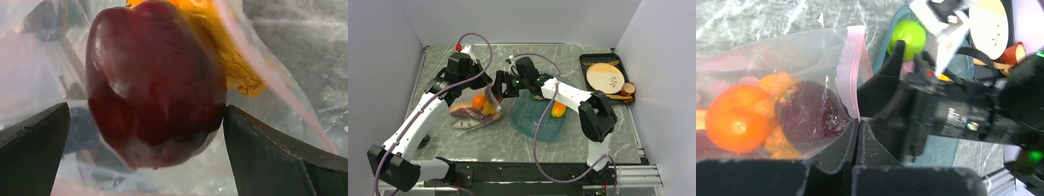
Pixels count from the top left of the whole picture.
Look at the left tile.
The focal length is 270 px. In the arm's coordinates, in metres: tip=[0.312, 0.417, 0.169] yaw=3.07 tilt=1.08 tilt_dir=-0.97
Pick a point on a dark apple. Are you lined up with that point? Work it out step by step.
Dark apple: pixel (152, 85)
Going straight down, the gripper lands at: (144, 110)
Gap right in the picture: about 0.027 m
Gap up in the picture: about 0.019 m
Picture right, in the arm's axes = (cos(yaw), sin(yaw)) = (cos(3.07), sin(3.07)) = (-0.997, 0.072)
Picture up, in the arm's axes = (-sin(yaw), cos(yaw)) = (-0.072, -0.997)
Move = gap right * picture right + gap up * picture up = 0.027 * (-0.997, 0.072) + 0.019 * (-0.072, -0.997) = (-0.028, -0.017) m
Target = tip + move = (0.312, 0.417) + (-0.028, -0.017) = (0.284, 0.400) m
Length of the move = sqrt((-0.028)^2 + (-0.017)^2) = 0.033 m
Lined up (within 0.02 m)? 0.033 >= 0.02, so no
